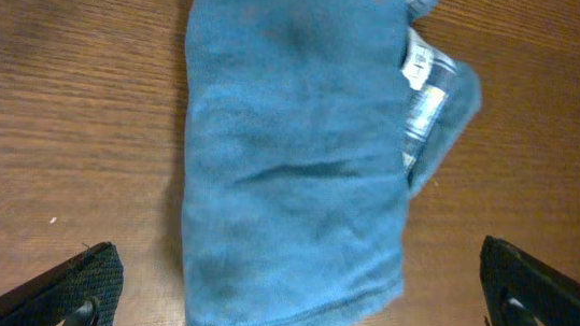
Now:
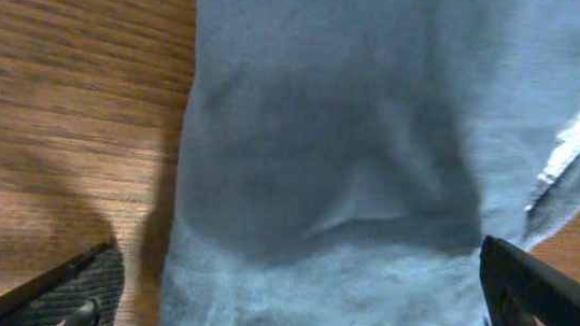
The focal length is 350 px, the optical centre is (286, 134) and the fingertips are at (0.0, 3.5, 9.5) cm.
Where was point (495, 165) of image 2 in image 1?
[365, 128]
